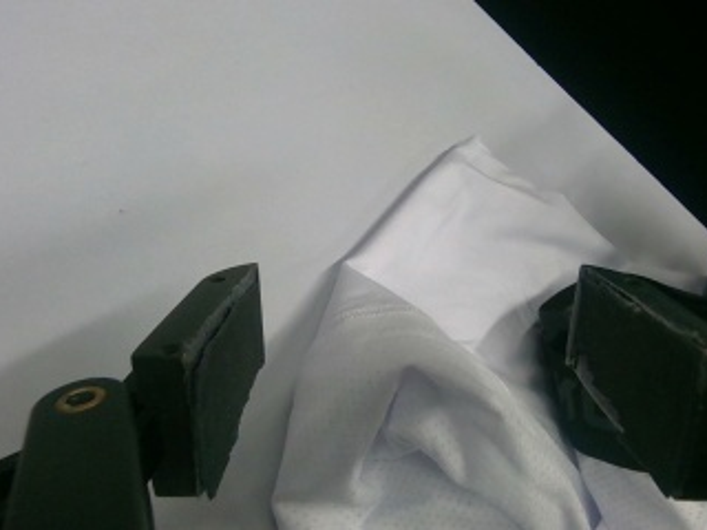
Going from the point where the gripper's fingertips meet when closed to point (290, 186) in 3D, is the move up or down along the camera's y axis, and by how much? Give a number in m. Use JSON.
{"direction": "up", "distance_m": 0.040}

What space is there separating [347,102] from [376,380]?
0.172 meters

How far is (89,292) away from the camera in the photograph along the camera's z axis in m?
0.138

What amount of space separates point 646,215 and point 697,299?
0.170 metres

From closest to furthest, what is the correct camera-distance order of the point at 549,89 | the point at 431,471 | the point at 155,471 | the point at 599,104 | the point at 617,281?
the point at 155,471 → the point at 617,281 → the point at 431,471 → the point at 549,89 → the point at 599,104

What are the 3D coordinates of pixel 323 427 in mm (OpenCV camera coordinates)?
(-8, 42, 126)

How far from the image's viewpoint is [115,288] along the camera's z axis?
142mm

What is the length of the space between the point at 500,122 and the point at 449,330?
0.597 feet

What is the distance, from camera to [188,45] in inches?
8.44

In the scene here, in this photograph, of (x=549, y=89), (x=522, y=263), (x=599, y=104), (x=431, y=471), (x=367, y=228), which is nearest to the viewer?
(x=431, y=471)

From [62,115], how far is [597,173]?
1.098ft

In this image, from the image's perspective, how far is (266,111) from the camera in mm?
215

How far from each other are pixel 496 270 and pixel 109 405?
0.199 m

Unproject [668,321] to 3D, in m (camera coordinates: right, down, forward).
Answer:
(0.050, 0.009, 0.074)

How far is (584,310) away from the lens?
10.2cm

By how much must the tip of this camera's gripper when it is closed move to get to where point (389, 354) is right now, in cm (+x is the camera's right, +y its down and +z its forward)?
(-0.6, 1.5, 0.8)

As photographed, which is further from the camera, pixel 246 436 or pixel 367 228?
pixel 367 228

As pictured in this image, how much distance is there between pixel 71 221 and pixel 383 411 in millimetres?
107

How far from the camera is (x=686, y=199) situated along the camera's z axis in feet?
1.398

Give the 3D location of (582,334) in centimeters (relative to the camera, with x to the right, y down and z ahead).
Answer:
(5.0, 1.5, 10.2)

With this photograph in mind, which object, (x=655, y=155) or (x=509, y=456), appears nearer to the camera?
(x=509, y=456)

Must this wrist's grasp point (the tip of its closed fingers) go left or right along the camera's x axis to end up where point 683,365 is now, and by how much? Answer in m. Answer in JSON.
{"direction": "right", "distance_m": 0.035}

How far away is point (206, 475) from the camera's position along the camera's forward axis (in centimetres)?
7.3

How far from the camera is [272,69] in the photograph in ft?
0.766

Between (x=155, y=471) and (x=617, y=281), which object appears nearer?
(x=155, y=471)

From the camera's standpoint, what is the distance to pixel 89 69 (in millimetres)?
181

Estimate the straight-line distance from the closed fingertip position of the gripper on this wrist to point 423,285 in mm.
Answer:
92
